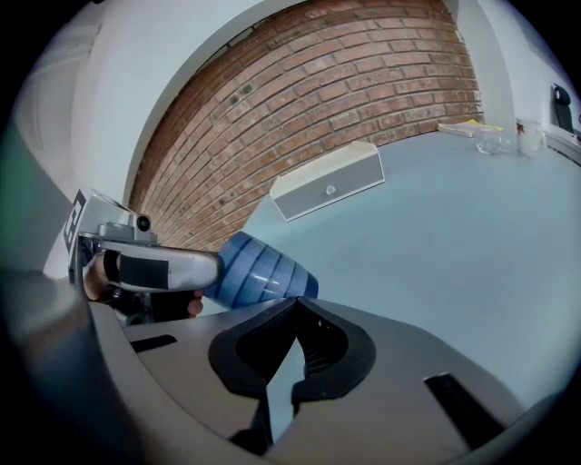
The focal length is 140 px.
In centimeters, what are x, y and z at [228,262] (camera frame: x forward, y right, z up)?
(9.7, -5.3, -2.4)

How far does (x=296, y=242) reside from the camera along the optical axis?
0.255 meters

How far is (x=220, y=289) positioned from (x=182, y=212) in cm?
107.0

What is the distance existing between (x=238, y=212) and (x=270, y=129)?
46.9cm

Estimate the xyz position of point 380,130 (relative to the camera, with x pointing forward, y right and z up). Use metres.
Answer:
(0.414, 0.327, 0.394)

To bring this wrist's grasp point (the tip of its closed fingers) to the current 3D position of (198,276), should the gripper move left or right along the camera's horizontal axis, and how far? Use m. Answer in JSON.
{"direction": "left", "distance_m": 0.059}

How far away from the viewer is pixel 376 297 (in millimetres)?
120

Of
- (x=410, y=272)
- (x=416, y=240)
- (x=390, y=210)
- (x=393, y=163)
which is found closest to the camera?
(x=410, y=272)

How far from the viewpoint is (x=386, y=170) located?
289 millimetres

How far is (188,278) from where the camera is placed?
2.90 inches

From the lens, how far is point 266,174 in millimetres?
598

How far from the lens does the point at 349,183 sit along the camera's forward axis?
0.261 metres

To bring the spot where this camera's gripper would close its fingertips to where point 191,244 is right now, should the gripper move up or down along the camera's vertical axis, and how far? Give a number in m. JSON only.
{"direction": "down", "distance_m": 0.068}

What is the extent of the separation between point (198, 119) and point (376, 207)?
79.2cm

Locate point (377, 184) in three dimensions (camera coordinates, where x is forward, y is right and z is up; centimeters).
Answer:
(25.9, 17.0, 9.8)

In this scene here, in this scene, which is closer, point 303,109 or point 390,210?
point 390,210

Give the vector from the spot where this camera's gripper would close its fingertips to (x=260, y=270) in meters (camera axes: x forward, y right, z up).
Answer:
(0.001, -0.023, 0.021)

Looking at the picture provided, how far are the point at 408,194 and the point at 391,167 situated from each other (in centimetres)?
14.2

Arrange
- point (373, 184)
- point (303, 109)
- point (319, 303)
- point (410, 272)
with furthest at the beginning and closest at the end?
point (303, 109)
point (373, 184)
point (410, 272)
point (319, 303)

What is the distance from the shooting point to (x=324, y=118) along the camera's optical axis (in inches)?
16.81

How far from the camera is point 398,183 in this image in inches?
9.09

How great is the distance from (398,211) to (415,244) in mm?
71

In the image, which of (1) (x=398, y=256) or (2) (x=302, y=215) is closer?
(1) (x=398, y=256)

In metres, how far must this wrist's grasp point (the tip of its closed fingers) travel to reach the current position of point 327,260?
0.096

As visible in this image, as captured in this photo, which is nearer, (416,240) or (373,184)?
(416,240)

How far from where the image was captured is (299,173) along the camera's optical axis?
1.091 ft

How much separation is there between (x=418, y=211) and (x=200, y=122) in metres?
0.838
